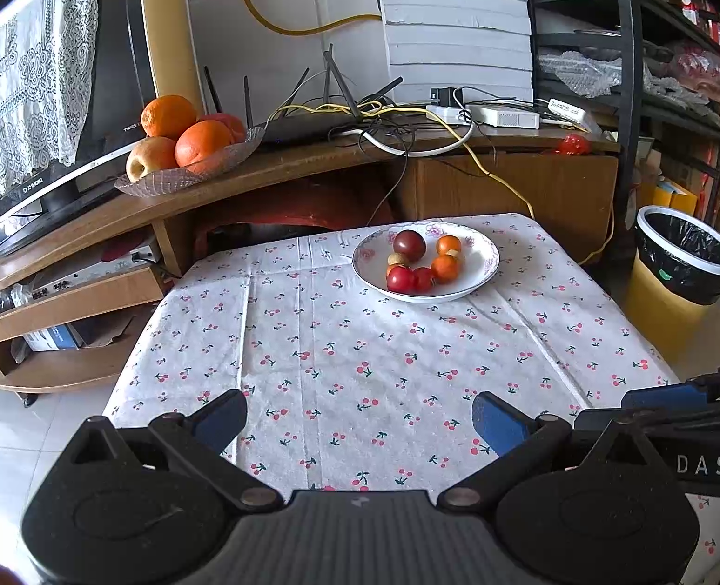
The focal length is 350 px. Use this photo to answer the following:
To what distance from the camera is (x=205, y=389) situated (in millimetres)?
311

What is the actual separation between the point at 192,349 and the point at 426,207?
0.41 meters

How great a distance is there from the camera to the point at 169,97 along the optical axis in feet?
1.34

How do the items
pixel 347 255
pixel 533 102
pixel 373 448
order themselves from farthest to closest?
pixel 533 102, pixel 347 255, pixel 373 448

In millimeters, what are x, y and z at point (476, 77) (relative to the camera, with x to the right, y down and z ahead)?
(292, -549, 719)

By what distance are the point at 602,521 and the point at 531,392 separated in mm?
263

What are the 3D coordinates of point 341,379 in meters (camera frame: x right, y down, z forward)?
(-0.017, 0.081, 0.316)

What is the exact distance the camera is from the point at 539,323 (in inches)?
13.50

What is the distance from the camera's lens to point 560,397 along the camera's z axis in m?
0.26

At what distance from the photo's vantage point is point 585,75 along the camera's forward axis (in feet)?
1.79

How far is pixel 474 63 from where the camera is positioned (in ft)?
2.29

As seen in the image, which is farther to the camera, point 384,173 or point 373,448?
point 384,173

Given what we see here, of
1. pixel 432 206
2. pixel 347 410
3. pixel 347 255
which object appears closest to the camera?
pixel 347 410

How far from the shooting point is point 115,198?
53.8 centimetres

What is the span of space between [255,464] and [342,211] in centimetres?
44.1

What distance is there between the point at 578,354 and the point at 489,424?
0.809ft

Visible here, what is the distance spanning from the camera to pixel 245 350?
358mm

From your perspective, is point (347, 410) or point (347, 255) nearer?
point (347, 410)

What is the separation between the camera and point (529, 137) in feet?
1.65

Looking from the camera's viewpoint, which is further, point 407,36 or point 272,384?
point 407,36

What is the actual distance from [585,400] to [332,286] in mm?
323

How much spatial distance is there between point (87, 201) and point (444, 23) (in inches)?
35.82

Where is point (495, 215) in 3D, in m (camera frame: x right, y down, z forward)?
(0.229, -0.132, 0.544)
